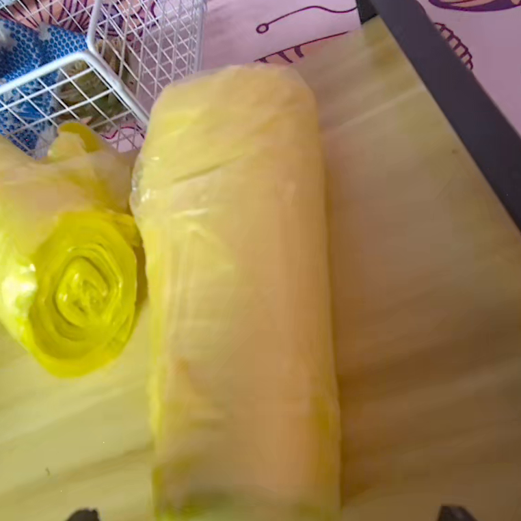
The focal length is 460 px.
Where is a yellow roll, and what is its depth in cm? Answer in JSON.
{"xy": [245, 334], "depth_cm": 11.8}
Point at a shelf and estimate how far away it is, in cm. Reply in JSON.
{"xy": [438, 297], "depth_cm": 13.4}
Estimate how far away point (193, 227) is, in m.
0.133
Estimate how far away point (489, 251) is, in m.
0.134
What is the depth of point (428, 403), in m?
0.122
